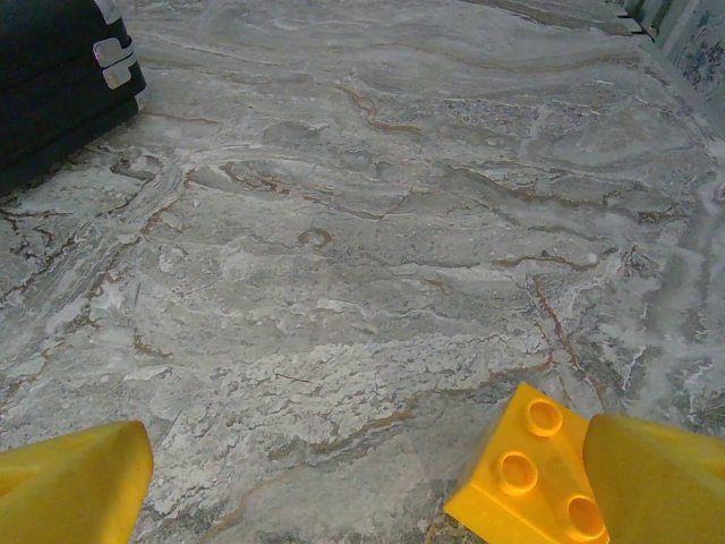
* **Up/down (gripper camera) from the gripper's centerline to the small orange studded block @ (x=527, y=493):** Down.
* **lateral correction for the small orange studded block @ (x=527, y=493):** Right.
